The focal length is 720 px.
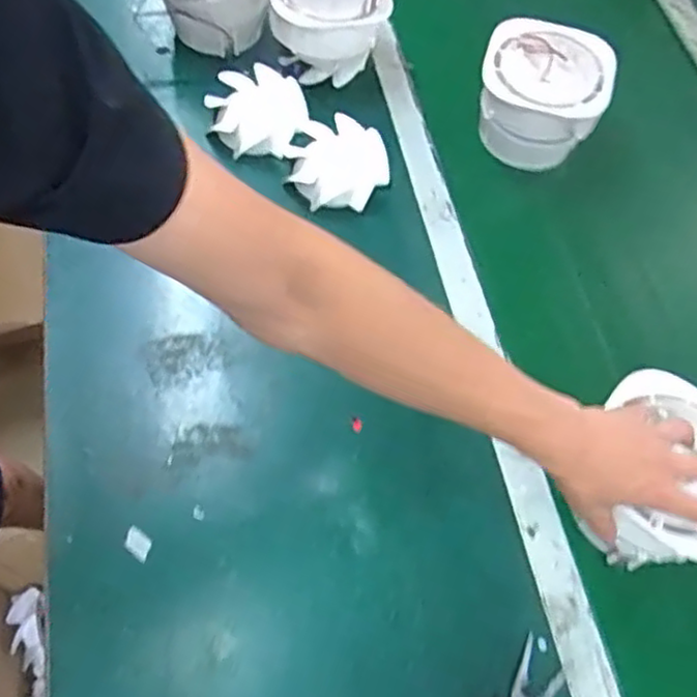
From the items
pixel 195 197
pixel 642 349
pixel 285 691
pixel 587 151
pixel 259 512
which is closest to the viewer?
pixel 195 197

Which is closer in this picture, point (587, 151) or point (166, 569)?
point (166, 569)

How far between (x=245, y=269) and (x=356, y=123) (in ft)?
1.763

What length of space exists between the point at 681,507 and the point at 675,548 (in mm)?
40

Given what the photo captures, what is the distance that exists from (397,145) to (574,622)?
565 mm

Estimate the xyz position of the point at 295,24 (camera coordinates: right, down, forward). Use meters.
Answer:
(-0.060, -0.367, 0.814)

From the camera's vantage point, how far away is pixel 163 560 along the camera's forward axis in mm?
601

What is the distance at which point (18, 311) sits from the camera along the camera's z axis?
1.084 m

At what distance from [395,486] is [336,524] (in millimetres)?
64

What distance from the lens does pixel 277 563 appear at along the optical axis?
61.0 cm

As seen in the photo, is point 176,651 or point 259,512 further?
point 259,512

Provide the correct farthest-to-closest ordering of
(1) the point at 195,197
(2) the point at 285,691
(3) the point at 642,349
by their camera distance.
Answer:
1. (3) the point at 642,349
2. (2) the point at 285,691
3. (1) the point at 195,197

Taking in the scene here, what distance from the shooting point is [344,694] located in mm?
562

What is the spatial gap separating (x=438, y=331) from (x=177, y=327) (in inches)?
14.70

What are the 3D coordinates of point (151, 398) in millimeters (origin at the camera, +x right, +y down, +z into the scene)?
(-185, 47, 674)

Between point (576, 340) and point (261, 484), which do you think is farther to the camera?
point (576, 340)

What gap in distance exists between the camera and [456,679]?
1.844 ft

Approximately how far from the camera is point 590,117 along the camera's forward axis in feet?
2.592

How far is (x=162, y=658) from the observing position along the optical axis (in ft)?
1.863

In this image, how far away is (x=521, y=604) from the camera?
59.5 cm

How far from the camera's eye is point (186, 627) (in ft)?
1.901

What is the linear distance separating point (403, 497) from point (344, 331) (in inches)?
11.74

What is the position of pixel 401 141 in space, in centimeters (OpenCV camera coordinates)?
(6.5, -25.4, 88.1)
